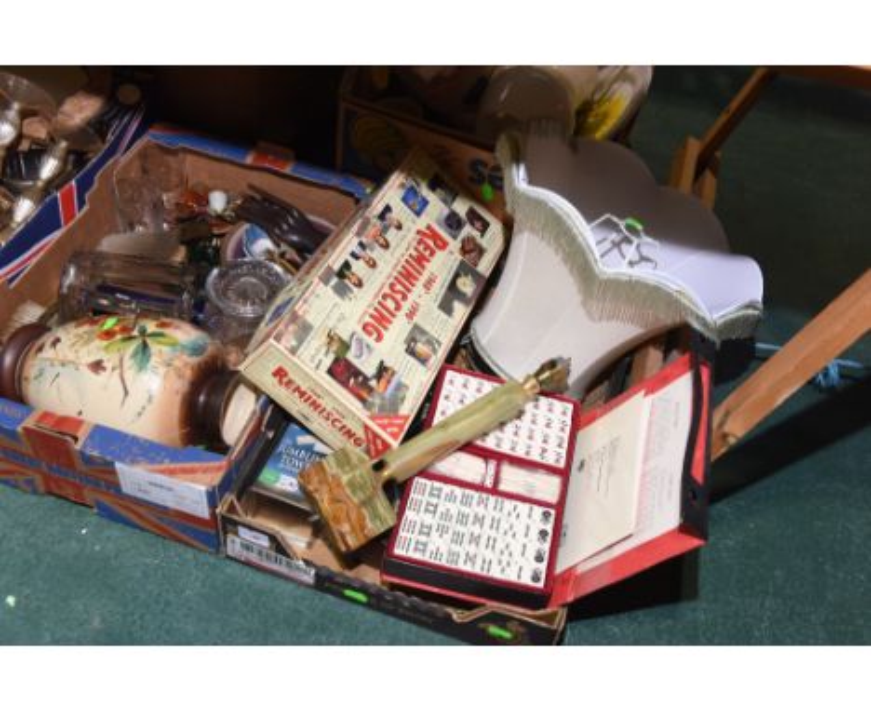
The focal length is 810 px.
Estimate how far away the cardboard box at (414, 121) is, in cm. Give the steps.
Opposite edges: (336, 126), (502, 174)
Physical size ≈ 21.4 cm
Size in pixels = √((502 - 336)² + (174 - 126)²) = 173 px
Distance from the camera = focal length · physical size / size in pixels = 810 · 21.4 / 173 = 100.2 cm
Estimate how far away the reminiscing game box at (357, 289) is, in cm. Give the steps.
Opposite edges: (475, 202), (299, 422)
Physical size ≈ 29.7 cm
Size in pixels = √((475 - 299)² + (422 - 202)²) = 282 px
Distance from the camera = focal length · physical size / size in pixels = 810 · 29.7 / 282 = 85.3 cm
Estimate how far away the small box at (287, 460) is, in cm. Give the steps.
Opposite edges: (305, 429), (277, 499)
Physical size ≈ 7.8 cm
Size in pixels = √((305 - 277)² + (499 - 429)²) = 75 px
Distance from the camera = focal length · physical size / size in pixels = 810 · 7.8 / 75 = 84.2 cm
